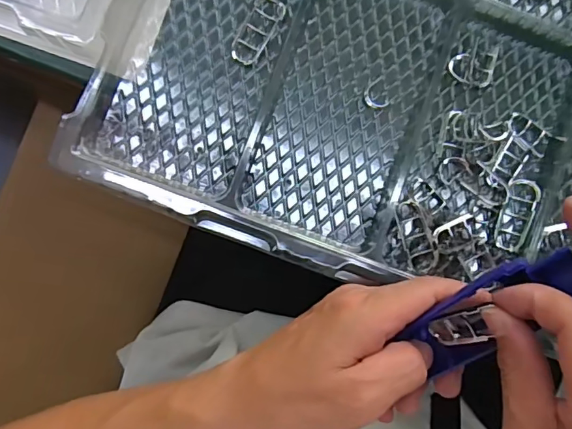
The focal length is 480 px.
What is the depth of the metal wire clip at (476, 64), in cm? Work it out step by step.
Endpoints: (478, 38), (465, 87)
True size ≈ 3.7 cm
Size in the image = √((478 - 465)² + (87 - 38)²) = 51 px
Distance from the camera = focal length × true size / size in the image = 480 × 3.7 / 51 = 34.8 cm
